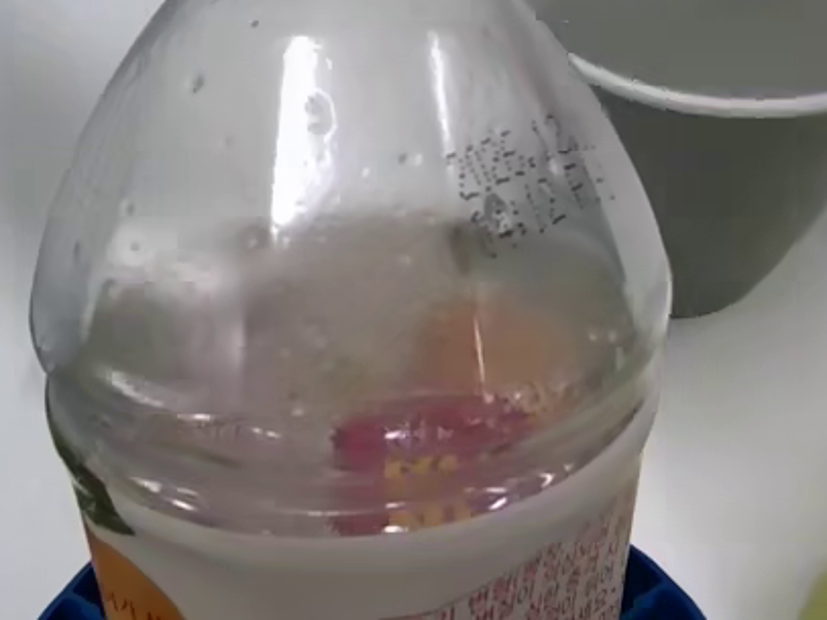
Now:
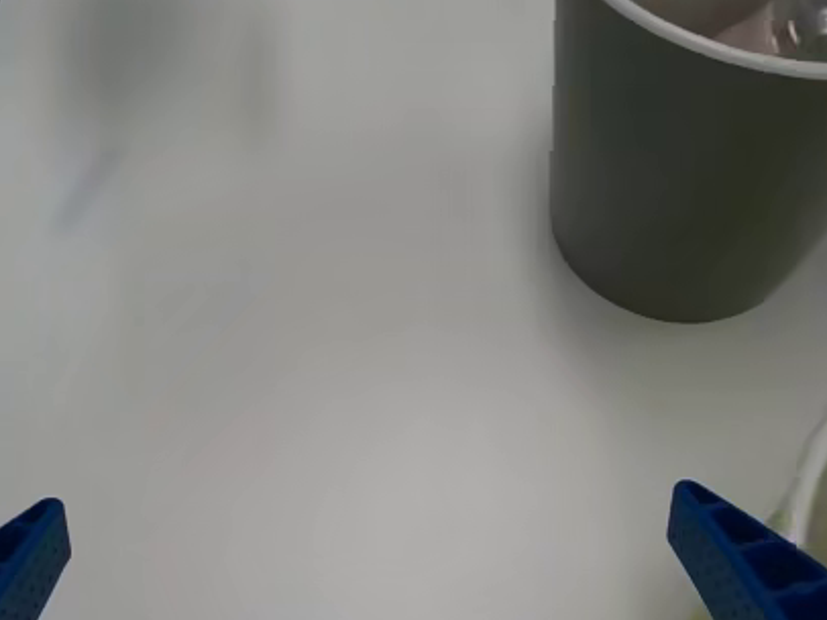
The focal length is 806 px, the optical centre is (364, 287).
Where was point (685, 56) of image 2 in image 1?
[671, 112]
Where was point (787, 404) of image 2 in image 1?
[823, 365]
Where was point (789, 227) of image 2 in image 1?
[797, 217]
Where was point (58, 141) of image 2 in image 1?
out of view
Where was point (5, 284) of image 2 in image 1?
out of view
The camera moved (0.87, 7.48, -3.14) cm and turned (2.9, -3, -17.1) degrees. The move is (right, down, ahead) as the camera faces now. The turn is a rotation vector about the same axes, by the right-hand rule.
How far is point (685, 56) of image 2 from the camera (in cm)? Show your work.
In image 1: (671, 112)
Lens distortion: small
Without the rotation = (671, 112) rotated by (-2.9, 3, 17.1) degrees = (750, 256)
Parallax in y = 256 − 56 = 200 px
Pixels from centre = 256 − 287 = -31 px
Depth = (focal length × move down − pixels from centre × move ahead) ÷ parallax = (806 × 7.48 − (-31) × (-3.14)) ÷ 200 = (6028.88 − 97.34) ÷ 200 = 5931.54 ÷ 200 = 29.7 cm
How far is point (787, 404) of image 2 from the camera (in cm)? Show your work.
In image 1: (823, 365)
Lens distortion: small
Without the rotation = (823, 365) rotated by (-2.9, 3, 17.1) degrees = (834, 553)
Parallax in y = 553 − 404 = 149 px
Pixels from centre = 553 − 287 = 266 px
Depth = (focal length × move down − pixels from centre × move ahead) ÷ parallax = (806 × 7.48 − 266 × (-3.14)) ÷ 149 = (6028.88 − (-835.24)) ÷ 149 = 6864.12 ÷ 149 = 46.1 cm
